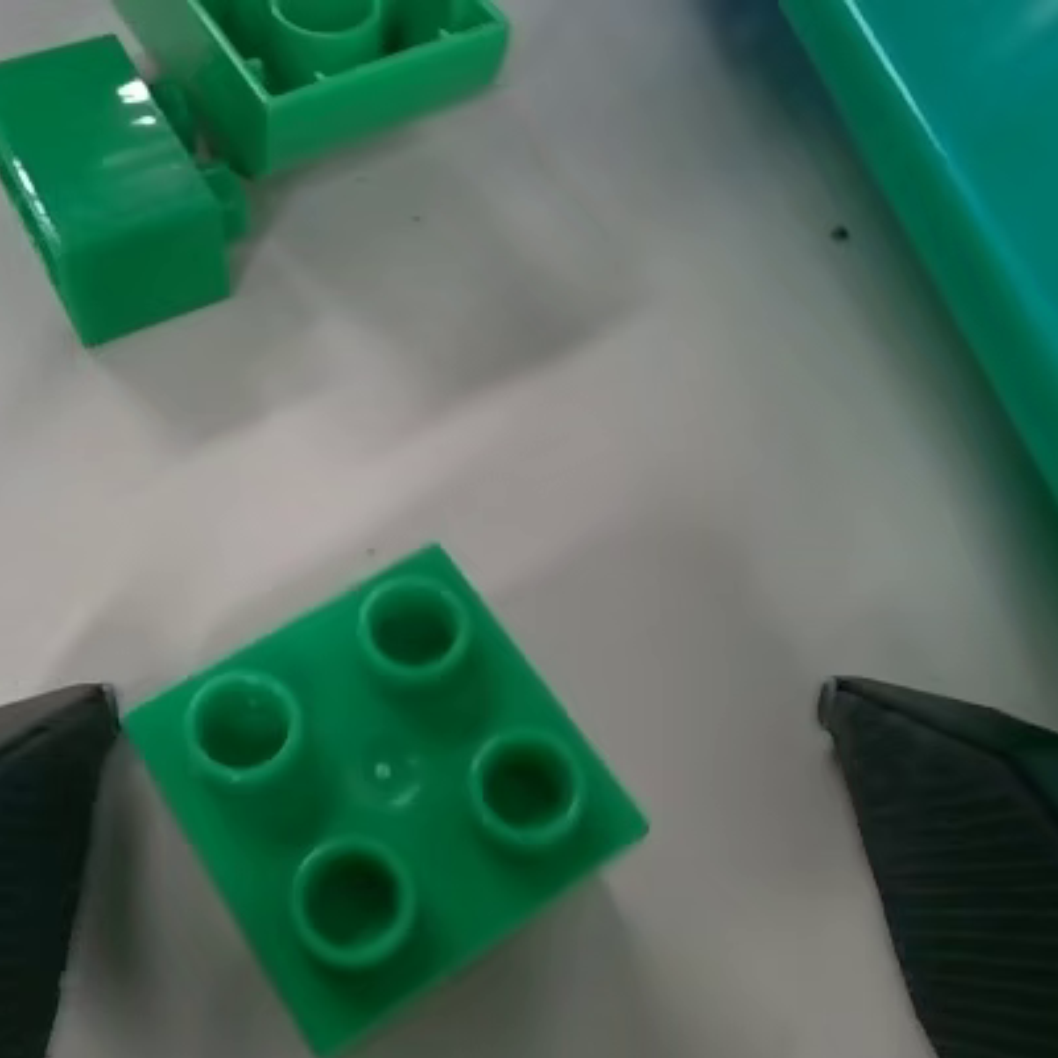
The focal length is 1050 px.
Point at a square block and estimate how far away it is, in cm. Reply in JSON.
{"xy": [381, 795], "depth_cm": 8.2}
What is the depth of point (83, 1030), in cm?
9.2
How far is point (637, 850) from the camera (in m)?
0.100
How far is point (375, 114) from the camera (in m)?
0.116
